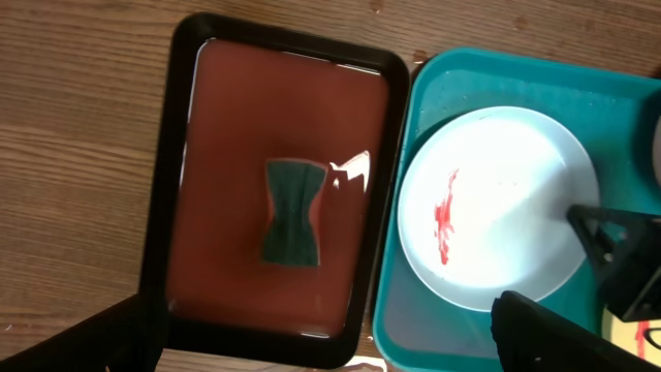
Starting from the centre of the picture, which direction leads toward the tray at (x=432, y=335), right or left? Answer: Right
After a quarter turn to the left, which edge would the plate at (x=501, y=172) be closer to, the bottom or top? Answer: Top
